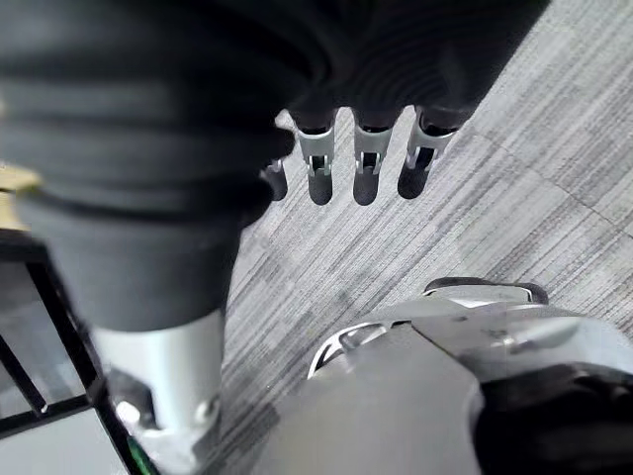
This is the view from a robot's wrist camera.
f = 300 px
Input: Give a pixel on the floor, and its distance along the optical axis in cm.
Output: x=534, y=188, 51.2 cm
